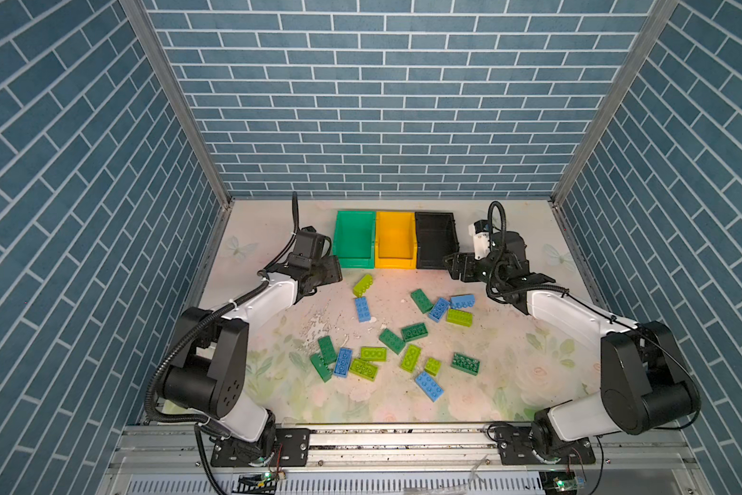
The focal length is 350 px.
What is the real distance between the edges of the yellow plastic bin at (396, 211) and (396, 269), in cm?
19.2
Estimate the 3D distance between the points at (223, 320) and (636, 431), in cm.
56.5
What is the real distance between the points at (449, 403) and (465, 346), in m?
0.149
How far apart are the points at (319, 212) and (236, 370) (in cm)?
77.5
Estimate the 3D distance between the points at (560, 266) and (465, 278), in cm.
43.1
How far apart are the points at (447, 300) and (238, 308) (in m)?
0.611
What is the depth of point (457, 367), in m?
0.861
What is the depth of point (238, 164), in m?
1.159
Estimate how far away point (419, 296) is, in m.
0.977
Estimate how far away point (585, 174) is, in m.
1.131
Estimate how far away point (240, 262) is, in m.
1.064
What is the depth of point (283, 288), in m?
0.615
